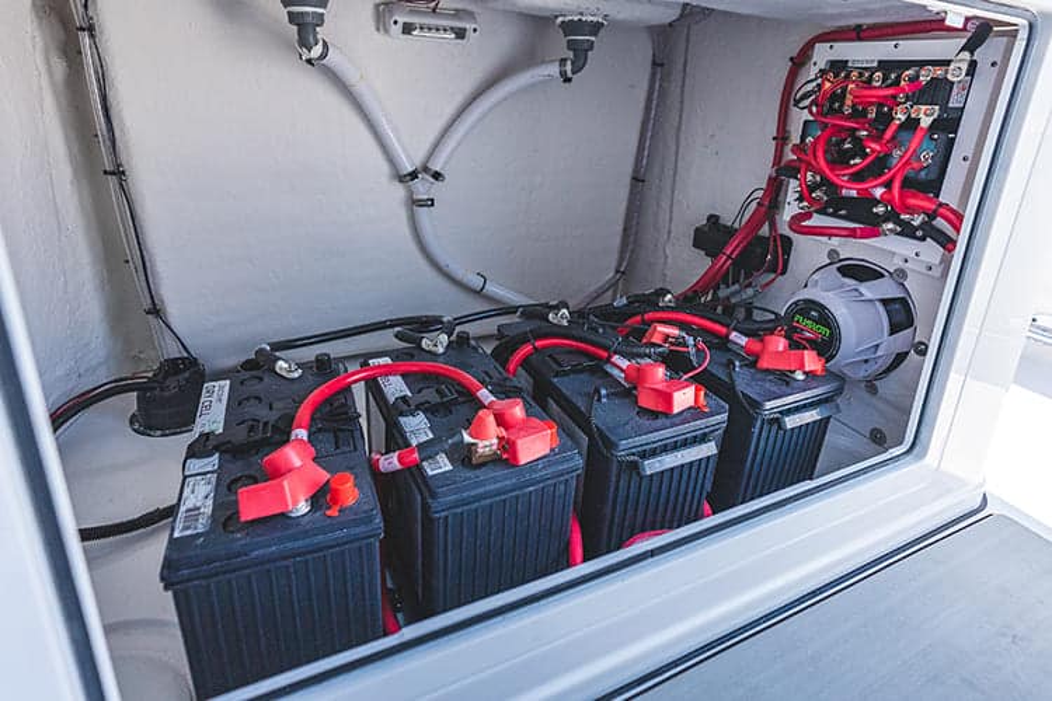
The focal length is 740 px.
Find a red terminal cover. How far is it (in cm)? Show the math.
Position in the image: (282, 482)
Endpoints: (240, 518), (314, 453)
Apparent span = sqrt((314 - 240)^2 + (518 - 453)^2) = 98 px
True span: about 8.5 cm
Distance = focal length * true span / apparent span = 740 * 8.5 / 98 = 64.2 cm
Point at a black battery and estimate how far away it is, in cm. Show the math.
Position in the image: (466, 498)
Endpoints: (424, 352), (494, 590)
Apparent span = sqrt((494 - 424)^2 + (590 - 352)^2) = 248 px
True span: about 25.3 cm
Distance = focal length * true span / apparent span = 740 * 25.3 / 248 = 75.5 cm
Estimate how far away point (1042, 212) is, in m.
0.768
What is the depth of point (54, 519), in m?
0.387
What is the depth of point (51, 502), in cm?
38.5
